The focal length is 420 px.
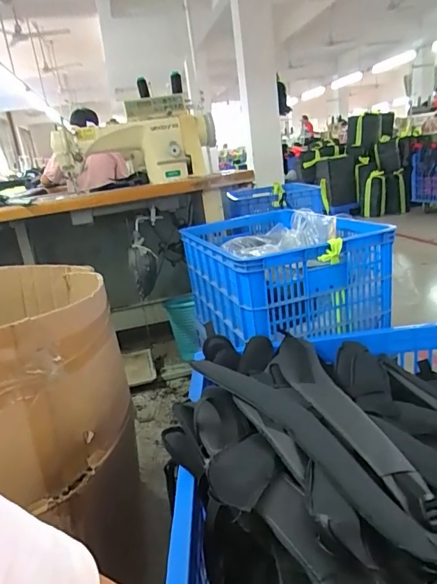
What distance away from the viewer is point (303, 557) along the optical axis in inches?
14.95

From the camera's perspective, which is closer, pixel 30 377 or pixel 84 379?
pixel 30 377

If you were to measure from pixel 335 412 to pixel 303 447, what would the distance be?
0.112m

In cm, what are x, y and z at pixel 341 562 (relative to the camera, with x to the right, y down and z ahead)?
(10.7, 23.5, 36.6)

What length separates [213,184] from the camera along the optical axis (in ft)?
4.764

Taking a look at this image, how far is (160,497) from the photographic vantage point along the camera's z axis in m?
1.093

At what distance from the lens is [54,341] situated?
2.064ft

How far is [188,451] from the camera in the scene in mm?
581

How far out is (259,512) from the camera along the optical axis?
1.392 ft

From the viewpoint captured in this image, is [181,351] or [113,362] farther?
[181,351]

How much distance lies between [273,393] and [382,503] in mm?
247

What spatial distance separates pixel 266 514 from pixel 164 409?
3.691ft

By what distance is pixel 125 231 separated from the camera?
176.8cm

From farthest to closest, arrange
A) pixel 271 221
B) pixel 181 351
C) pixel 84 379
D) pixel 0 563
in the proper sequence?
pixel 181 351, pixel 271 221, pixel 84 379, pixel 0 563

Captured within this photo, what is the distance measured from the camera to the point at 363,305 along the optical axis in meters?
1.048

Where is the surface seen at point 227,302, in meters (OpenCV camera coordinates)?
(0.023, 0.028, 1.088)

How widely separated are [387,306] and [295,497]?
2.338 feet

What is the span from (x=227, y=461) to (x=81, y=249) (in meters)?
1.537

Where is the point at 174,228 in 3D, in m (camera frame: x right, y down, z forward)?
(-0.184, -0.265, 1.751)

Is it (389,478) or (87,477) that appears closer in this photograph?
(389,478)

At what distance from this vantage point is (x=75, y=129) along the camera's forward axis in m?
1.431

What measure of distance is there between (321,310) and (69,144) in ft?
3.395

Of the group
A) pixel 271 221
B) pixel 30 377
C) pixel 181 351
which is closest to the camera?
pixel 30 377
